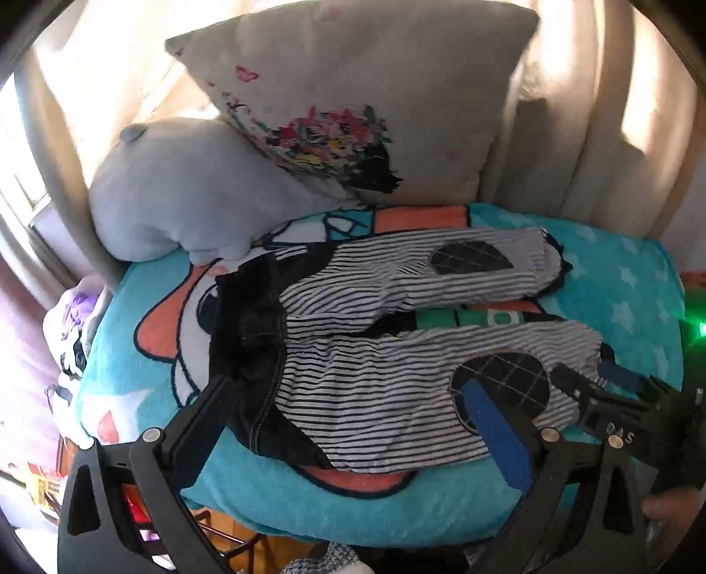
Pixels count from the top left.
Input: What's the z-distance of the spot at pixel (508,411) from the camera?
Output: ~7.6 cm.
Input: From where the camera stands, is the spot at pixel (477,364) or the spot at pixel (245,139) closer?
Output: The spot at pixel (477,364).
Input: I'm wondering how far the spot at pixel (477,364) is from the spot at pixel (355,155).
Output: ~24.7 cm.
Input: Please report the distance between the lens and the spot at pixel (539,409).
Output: ~18.8 cm.
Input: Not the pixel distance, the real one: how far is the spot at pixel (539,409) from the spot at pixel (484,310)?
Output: ~12.0 cm.
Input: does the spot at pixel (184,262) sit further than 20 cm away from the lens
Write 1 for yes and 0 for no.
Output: 1
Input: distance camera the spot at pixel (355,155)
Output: ~26.6 cm.
